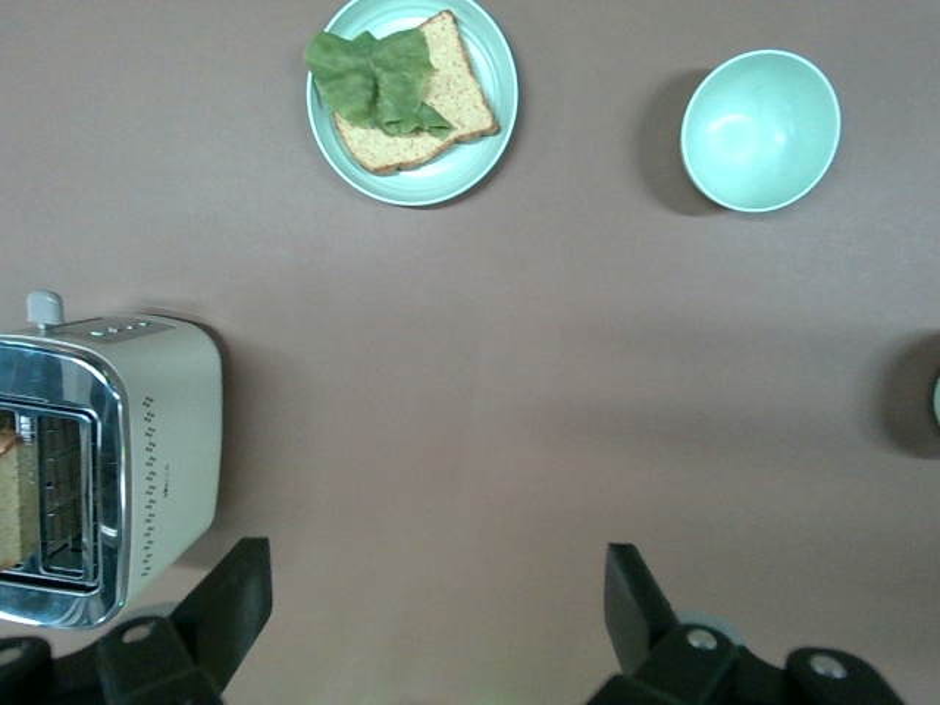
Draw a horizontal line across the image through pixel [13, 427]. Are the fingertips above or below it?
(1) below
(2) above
1
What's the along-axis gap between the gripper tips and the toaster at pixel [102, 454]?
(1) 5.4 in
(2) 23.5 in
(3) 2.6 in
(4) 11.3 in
4
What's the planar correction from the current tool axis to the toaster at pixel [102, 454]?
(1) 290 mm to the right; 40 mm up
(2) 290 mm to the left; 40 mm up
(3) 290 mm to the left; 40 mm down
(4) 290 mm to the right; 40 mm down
3
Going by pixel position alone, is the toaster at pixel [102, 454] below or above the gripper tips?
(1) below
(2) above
2
